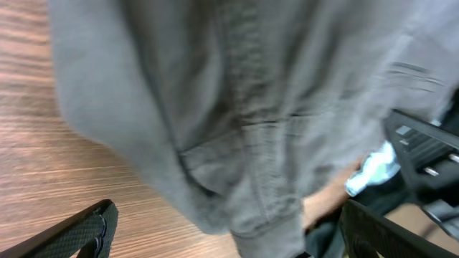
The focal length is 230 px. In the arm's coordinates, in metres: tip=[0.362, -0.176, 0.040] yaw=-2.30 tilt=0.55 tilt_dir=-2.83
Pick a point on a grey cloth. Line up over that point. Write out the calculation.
Grey cloth: pixel (237, 92)
Spot straight below the gripper: (186, 137)
Error right in the picture ≈ 0.031 m
Error up in the picture ≈ 0.021 m
Picture right, in the arm's axes = (cos(yaw), sin(yaw)) = (cos(-2.30), sin(-2.30)) = (-0.666, -0.746)
Picture up, in the arm's axes = (-sin(yaw), cos(yaw)) = (0.746, -0.666)
Move = error right · picture right + error up · picture up = 0.031 · (-0.666, -0.746) + 0.021 · (0.746, -0.666) = (-0.005, -0.037) m
Target = tip + move = (0.362, -0.176) + (-0.005, -0.037) = (0.357, -0.213) m
Length of the move = √((-0.005)² + (-0.037)²) = 0.037 m
Lined up already (within 0.02 m)? 0.037 ≥ 0.02, so no
